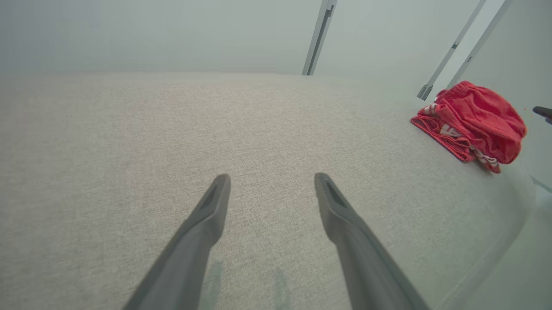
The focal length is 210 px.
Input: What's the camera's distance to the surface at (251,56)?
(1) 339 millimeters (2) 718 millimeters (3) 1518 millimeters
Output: (2)
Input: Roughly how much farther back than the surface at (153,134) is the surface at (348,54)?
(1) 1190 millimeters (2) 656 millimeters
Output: (2)
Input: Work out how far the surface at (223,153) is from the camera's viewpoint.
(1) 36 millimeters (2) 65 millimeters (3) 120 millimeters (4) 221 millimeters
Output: (4)
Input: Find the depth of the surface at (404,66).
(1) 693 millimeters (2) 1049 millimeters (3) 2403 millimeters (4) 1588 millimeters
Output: (2)
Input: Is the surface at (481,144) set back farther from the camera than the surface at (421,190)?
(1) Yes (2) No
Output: (1)
